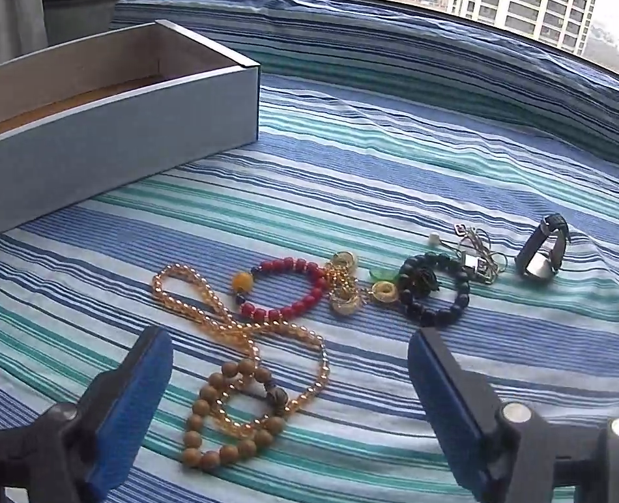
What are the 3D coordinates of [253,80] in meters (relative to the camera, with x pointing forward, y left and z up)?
(0.419, 0.062, 0.192)

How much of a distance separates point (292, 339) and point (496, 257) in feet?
0.727

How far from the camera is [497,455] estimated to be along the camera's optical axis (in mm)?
70

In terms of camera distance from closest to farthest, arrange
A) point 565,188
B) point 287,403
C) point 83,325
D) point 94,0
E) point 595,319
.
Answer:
point 287,403 → point 83,325 → point 595,319 → point 565,188 → point 94,0

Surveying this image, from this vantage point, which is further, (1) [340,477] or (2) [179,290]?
(2) [179,290]

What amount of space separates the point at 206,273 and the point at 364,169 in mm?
230

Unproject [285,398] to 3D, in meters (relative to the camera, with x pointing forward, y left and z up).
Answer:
(0.243, 0.014, -0.094)

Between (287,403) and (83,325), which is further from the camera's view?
(83,325)

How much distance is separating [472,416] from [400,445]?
183 mm

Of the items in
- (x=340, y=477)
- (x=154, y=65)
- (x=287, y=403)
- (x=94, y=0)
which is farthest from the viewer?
(x=94, y=0)

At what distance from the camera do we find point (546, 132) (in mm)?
593

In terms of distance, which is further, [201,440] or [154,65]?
[154,65]

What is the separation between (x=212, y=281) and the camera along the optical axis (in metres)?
0.320

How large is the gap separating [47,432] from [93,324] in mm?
239

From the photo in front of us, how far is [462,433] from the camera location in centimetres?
7.9

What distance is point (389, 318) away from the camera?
30.9 cm

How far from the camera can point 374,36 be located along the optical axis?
596mm

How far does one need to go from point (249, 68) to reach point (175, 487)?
40.0 cm

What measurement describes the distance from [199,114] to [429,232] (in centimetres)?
27.1

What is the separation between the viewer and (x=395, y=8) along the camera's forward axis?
0.640 metres

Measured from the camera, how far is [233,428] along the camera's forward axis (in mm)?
231

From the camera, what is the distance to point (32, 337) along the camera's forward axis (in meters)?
0.256

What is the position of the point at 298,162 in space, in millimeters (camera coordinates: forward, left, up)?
(456, 13, 102)
